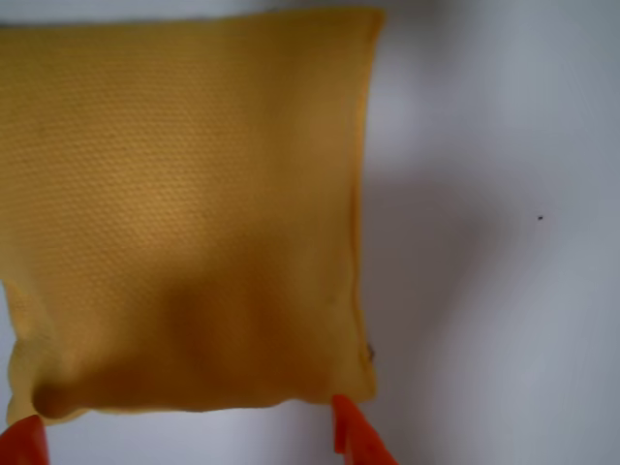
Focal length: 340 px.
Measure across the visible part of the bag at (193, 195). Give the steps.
Actual span: about 10.0 cm
Opposite edges: (184, 21), (206, 410)
Span in the image = sqrt((206 - 184)^2 + (410 - 21)^2) = 390 px
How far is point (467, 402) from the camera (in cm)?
12.2
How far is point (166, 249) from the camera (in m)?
0.08
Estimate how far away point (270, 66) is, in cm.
7.6
